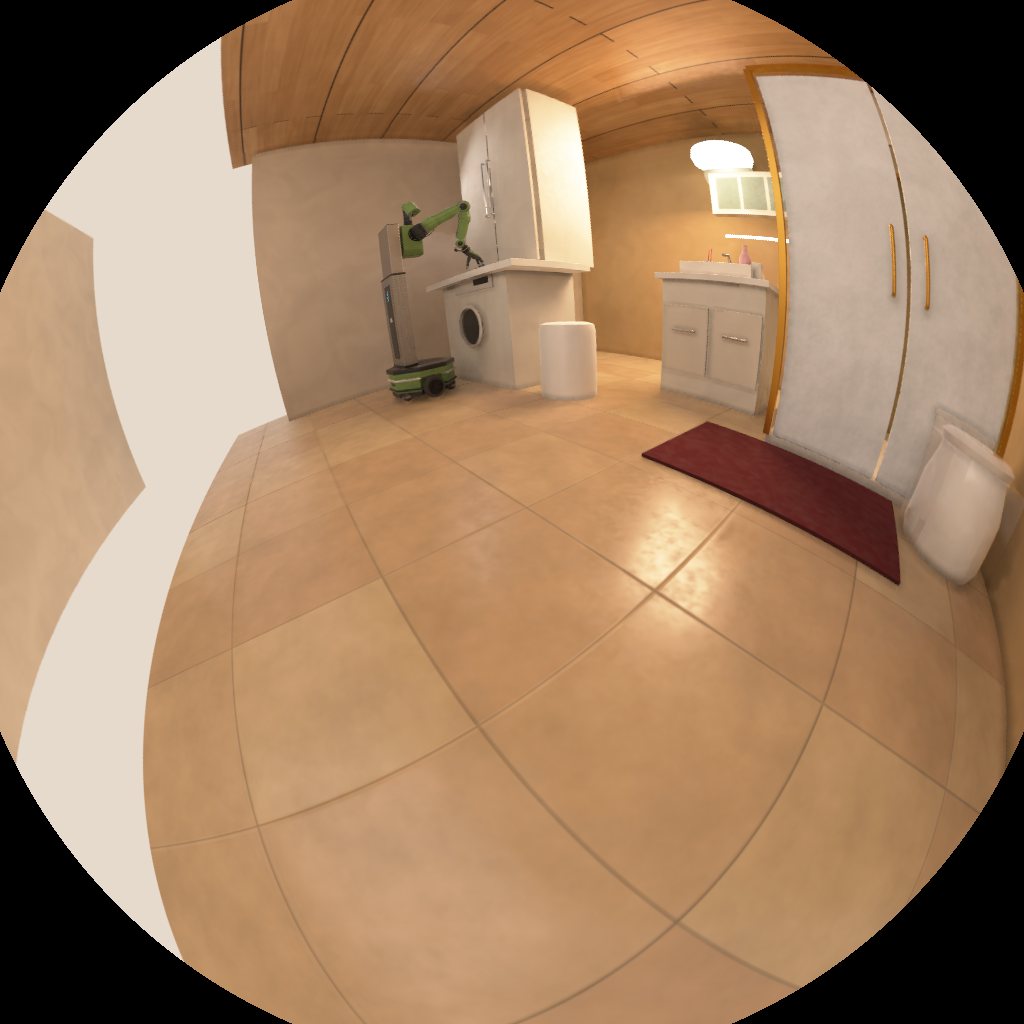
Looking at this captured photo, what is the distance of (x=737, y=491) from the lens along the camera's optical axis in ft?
3.053

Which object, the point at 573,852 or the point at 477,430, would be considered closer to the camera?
the point at 573,852

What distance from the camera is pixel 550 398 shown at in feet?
6.477

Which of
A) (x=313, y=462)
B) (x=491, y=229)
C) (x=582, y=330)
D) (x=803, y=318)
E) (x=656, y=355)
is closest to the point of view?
(x=803, y=318)

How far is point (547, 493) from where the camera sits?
3.404ft

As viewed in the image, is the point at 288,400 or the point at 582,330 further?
the point at 288,400

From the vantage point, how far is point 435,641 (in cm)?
61.0

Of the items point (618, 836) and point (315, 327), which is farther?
point (315, 327)

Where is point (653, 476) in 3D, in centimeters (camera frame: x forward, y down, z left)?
(107.9, -12.2, -48.5)

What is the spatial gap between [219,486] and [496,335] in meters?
2.070

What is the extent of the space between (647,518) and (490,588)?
0.479 meters

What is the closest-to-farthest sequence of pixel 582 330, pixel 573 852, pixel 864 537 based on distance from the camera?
pixel 573 852 < pixel 864 537 < pixel 582 330

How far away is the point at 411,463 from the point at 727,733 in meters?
1.336

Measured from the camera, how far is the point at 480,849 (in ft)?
0.945

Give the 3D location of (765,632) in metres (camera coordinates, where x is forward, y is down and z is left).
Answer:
(0.520, 0.247, -0.519)

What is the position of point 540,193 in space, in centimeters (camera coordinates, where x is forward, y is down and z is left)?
(158.5, -221.7, -19.8)

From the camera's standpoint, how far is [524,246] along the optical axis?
187.3 centimetres

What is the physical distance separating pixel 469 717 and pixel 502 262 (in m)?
2.193

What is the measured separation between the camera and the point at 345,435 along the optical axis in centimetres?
179.9

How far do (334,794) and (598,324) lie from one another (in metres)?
4.698

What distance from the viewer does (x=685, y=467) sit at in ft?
3.564

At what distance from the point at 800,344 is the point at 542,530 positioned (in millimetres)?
1415

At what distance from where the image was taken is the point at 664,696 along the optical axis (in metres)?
0.464
